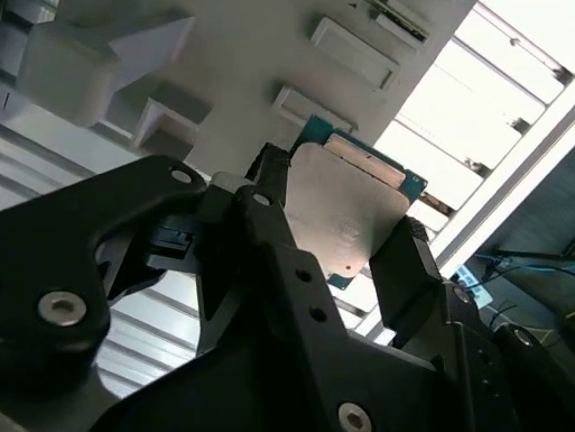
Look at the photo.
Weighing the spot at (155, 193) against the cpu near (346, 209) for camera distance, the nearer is the spot at (155, 193).
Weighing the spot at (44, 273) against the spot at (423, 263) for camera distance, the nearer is the spot at (44, 273).
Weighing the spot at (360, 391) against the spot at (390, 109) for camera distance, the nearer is the spot at (360, 391).
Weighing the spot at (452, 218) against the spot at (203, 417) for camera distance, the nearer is the spot at (203, 417).
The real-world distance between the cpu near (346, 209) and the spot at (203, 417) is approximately 10 centimeters.
